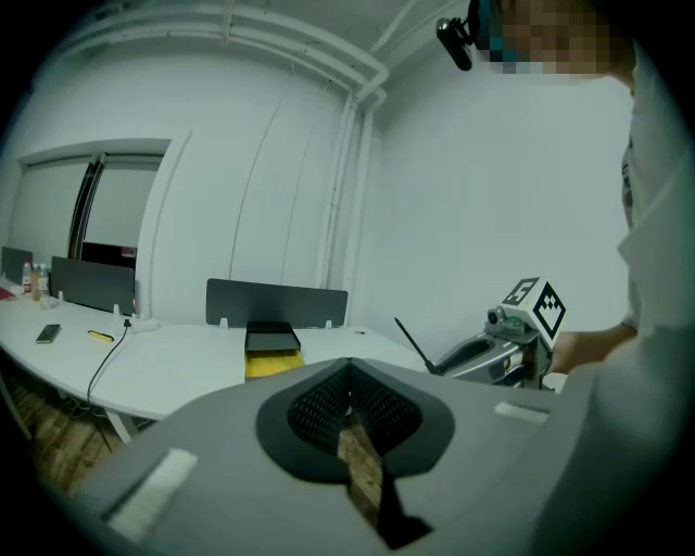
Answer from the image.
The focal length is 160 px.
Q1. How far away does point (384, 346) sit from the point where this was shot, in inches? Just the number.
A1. 33.4

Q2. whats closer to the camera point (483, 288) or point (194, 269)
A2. point (483, 288)

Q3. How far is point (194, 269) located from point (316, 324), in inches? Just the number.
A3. 30.2

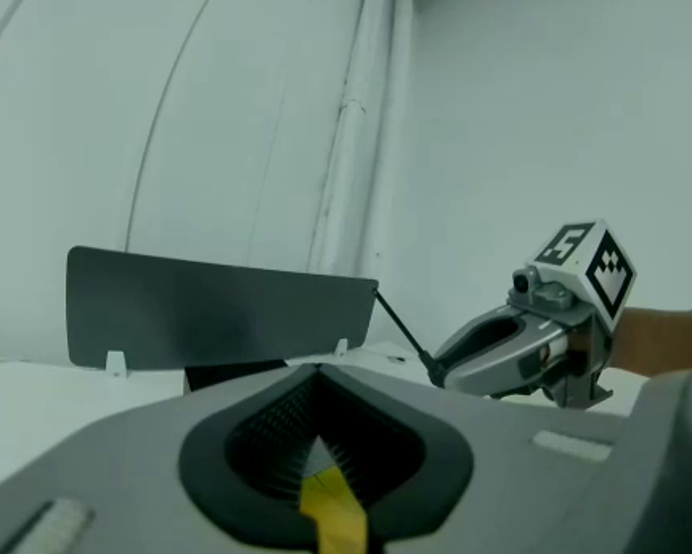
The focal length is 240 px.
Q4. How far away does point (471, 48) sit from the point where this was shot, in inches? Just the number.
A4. 29.7

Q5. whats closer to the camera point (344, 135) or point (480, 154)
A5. point (344, 135)

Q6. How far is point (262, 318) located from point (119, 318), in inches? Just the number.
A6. 11.8

